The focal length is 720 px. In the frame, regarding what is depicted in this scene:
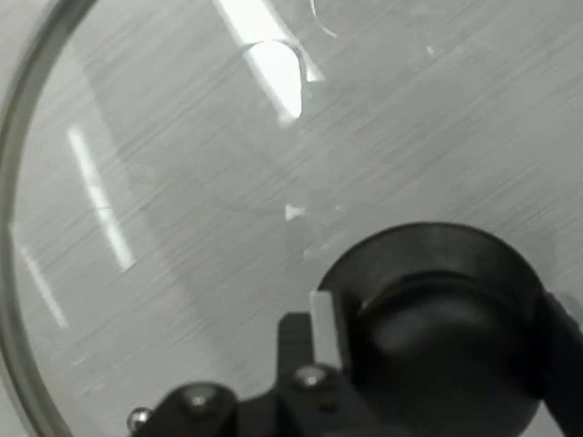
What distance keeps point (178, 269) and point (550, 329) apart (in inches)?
8.98

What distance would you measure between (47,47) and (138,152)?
156 millimetres

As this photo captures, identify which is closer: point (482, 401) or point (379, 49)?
point (482, 401)

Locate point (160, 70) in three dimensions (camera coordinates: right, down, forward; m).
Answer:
(-0.059, -0.066, 0.330)

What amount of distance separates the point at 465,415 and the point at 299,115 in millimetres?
202

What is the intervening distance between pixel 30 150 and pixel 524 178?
0.756ft

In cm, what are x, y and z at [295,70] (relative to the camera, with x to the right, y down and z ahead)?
(0.2, -6.6, 32.8)

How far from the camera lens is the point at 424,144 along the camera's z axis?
0.34m

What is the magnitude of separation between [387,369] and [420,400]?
0.01 metres

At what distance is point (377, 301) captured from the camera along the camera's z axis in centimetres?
15.9

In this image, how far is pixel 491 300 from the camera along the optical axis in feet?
0.51

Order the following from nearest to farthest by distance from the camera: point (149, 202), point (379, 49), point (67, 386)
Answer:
point (379, 49), point (149, 202), point (67, 386)

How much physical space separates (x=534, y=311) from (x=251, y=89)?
20.0cm

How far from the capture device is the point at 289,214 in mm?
346

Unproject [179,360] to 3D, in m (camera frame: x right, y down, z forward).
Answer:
(-0.057, 0.073, 0.368)

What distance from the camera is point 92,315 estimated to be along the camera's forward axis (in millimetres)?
362

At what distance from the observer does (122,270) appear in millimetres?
355

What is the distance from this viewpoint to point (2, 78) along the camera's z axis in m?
0.33

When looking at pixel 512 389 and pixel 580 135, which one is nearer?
pixel 512 389

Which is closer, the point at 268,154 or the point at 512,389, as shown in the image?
the point at 512,389

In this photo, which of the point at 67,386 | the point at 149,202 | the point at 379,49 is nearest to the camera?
the point at 379,49

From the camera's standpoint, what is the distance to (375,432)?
101 mm

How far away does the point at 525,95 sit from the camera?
328 mm
